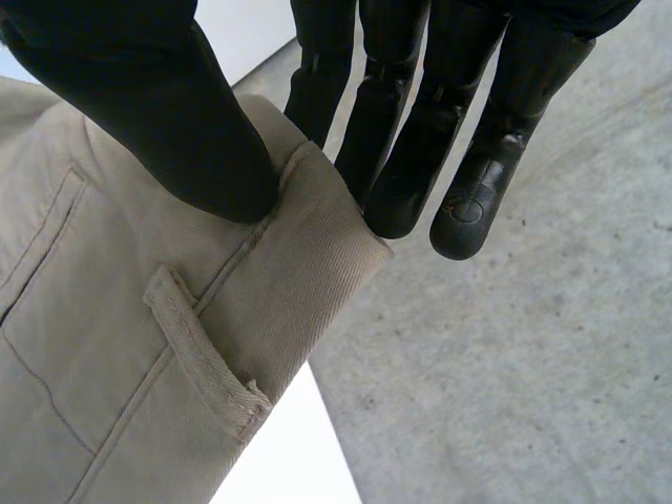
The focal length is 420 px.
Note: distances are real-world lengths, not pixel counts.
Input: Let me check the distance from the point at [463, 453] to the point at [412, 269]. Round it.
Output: 29cm
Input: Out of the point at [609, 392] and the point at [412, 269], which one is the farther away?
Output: the point at [412, 269]
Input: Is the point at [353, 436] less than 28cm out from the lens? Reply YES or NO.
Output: NO
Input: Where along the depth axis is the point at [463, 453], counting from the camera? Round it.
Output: 59cm
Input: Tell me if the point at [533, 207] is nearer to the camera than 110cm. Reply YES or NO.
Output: YES
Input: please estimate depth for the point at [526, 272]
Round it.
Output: 62cm
